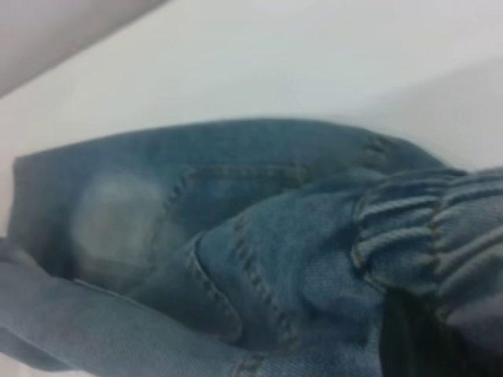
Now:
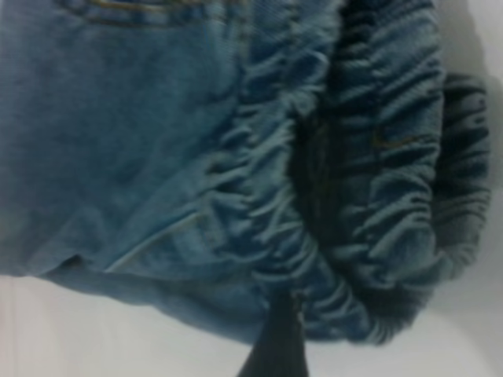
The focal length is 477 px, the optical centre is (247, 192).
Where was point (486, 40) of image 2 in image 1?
out of view
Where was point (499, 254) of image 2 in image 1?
out of view
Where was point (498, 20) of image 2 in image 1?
out of view
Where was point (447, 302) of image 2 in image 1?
out of view
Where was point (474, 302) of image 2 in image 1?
out of view
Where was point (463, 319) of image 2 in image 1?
out of view
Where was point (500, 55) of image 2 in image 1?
out of view
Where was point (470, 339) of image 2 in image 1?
out of view
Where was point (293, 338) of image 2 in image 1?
on the gripper
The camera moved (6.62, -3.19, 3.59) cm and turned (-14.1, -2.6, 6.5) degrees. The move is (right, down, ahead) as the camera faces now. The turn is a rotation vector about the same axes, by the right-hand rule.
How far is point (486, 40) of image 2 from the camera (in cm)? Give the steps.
Match in image 1: out of view, so can't triangulate
Depth by eye ≈ 14.2 cm
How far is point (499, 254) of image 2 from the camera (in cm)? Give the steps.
Match in image 1: out of view, so can't triangulate
Depth by eye ≈ 14.3 cm
